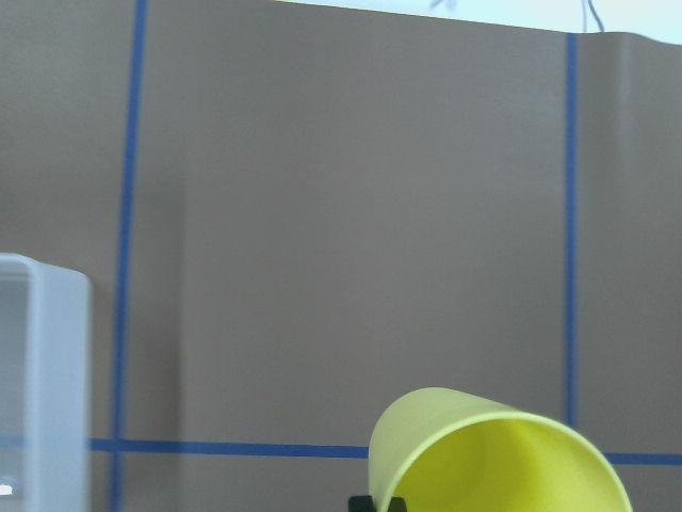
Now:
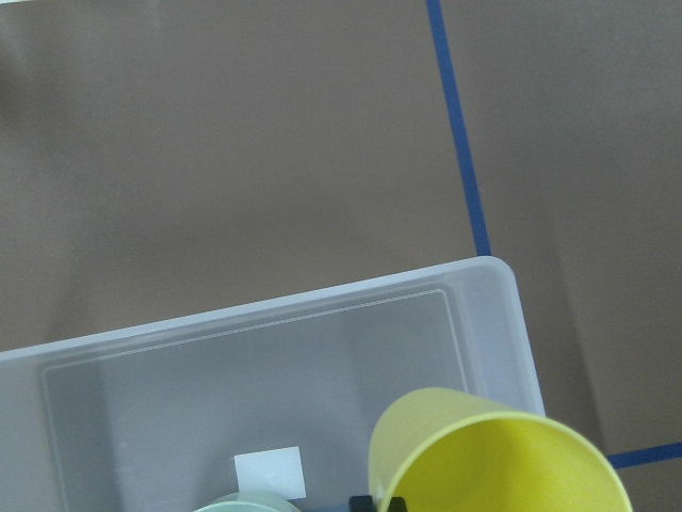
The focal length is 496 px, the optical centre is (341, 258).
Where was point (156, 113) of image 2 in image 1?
out of view
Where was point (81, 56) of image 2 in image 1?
out of view
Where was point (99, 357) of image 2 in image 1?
out of view
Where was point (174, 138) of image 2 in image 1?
out of view
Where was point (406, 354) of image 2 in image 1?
[11, 315]
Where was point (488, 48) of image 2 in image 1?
[154, 89]
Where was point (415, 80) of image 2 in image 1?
[86, 98]
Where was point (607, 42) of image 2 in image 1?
[252, 110]
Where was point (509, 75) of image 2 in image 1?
[165, 115]
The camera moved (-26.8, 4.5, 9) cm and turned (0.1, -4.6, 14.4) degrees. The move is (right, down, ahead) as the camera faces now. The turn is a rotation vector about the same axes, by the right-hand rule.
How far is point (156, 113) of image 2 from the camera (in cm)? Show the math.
Match in image 1: out of view, so can't triangulate
Depth ≈ 35.7 cm
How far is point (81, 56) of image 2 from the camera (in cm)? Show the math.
Match in image 1: out of view, so can't triangulate
Depth ≈ 36.0 cm
